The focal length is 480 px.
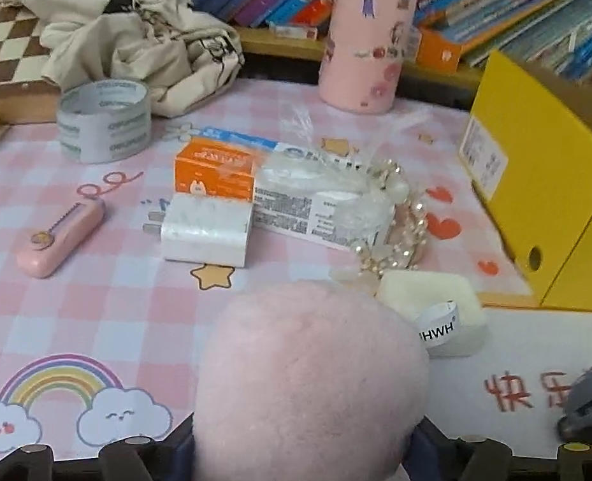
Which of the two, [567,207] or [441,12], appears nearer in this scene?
[567,207]

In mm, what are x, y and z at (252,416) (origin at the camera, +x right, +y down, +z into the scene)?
(-11, 42, 109)

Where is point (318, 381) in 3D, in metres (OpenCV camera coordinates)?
(0.005, 0.034, 0.112)

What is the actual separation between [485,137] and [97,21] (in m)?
0.364

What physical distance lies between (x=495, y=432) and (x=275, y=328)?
0.162 metres

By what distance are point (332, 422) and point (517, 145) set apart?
0.314 metres

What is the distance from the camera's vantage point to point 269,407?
0.358ft

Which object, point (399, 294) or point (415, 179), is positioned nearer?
point (399, 294)

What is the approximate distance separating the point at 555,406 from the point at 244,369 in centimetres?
21.0

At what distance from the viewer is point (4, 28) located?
1.318ft

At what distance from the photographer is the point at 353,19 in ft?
1.446

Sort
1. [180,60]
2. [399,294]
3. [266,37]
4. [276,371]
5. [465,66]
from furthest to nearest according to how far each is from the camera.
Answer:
[465,66], [266,37], [180,60], [399,294], [276,371]

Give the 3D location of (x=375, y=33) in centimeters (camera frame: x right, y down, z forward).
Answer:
(7.7, -21.0, 44.2)

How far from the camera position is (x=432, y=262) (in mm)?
318

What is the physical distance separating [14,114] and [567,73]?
738 millimetres

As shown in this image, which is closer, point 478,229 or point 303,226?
point 303,226

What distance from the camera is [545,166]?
0.304m

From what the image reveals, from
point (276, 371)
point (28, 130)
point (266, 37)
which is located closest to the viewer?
point (276, 371)

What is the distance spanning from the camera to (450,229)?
35.3cm

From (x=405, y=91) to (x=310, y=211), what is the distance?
1.246 feet

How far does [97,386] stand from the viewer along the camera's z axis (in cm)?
21.0

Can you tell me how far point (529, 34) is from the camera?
585 millimetres

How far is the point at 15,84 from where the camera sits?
1.229ft
